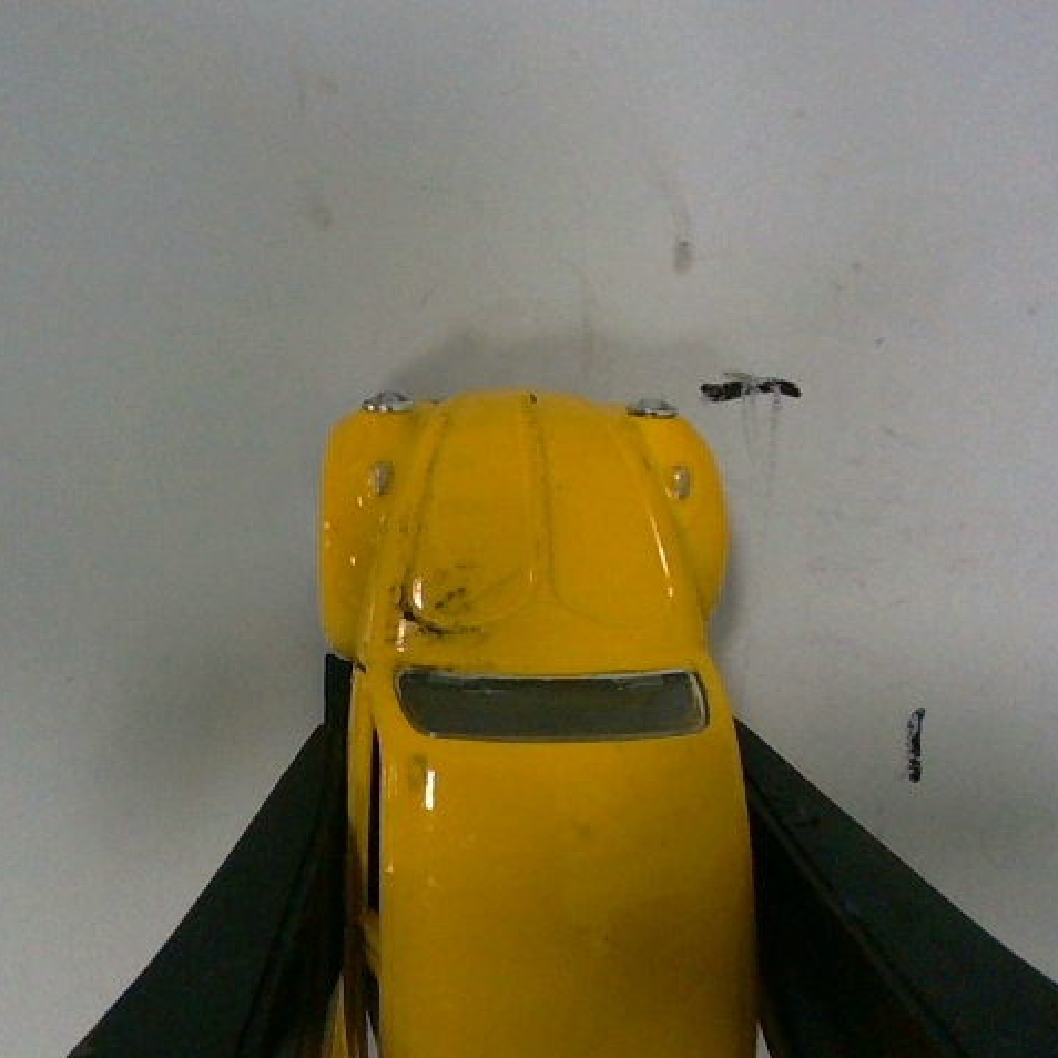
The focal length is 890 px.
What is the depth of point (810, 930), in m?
0.073
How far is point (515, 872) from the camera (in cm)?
7.5
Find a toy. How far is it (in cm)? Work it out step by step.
Pixel: (544, 733)
Edges: (349, 731), (732, 725)
Size in the image = sqrt((732 - 349)^2 + (731 - 725)^2) = 383 px
Real size ≈ 3.6 cm
Distance = focal length * real size / size in the image = 890 * 3.6 / 383 = 8.4 cm
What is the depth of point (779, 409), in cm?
12.8
